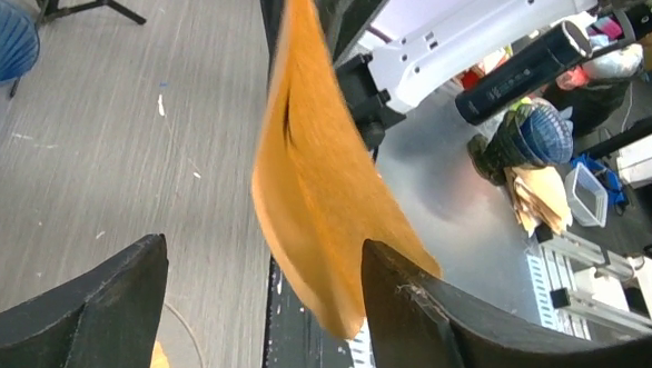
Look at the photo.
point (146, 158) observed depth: 47.5 centimeters
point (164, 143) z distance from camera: 49.5 centimeters
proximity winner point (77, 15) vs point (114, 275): Point (114, 275)
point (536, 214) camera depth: 84.6 centimeters
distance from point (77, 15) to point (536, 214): 75.0 centimeters
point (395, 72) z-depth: 48.6 centimeters
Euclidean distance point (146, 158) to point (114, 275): 40.2 centimeters
